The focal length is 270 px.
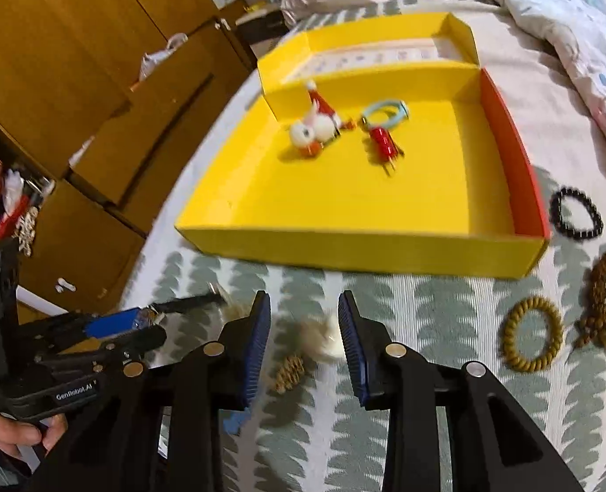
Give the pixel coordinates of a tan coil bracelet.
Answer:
(533, 334)

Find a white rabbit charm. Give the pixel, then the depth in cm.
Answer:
(312, 131), 29.3 cm

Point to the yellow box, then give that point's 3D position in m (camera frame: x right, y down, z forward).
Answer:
(352,251), at (0.036, 0.005, 0.200)

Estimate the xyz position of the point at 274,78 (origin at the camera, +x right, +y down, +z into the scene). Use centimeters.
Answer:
(-4.8, -27.3, 38.3)

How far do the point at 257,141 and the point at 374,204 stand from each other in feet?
0.716

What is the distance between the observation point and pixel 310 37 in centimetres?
47.6

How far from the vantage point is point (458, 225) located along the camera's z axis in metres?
0.202

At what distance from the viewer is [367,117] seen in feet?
1.057

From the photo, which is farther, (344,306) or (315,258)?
(315,258)

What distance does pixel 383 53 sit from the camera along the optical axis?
0.341 m

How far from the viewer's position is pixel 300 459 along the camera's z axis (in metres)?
0.175

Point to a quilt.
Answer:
[572, 14]

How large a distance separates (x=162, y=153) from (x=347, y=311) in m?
1.113

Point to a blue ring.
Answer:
[385,113]

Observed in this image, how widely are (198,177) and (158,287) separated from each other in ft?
0.635

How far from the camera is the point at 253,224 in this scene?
0.305 meters

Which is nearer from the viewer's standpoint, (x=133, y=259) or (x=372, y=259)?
(x=372, y=259)

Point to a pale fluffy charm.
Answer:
(318, 337)

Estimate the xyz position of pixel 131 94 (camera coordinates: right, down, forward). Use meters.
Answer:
(-0.621, -0.536, 0.726)

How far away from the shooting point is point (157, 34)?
0.866 m

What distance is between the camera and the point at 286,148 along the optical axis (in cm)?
35.8

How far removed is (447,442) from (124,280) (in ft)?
4.252

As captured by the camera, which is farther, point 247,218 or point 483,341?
point 247,218
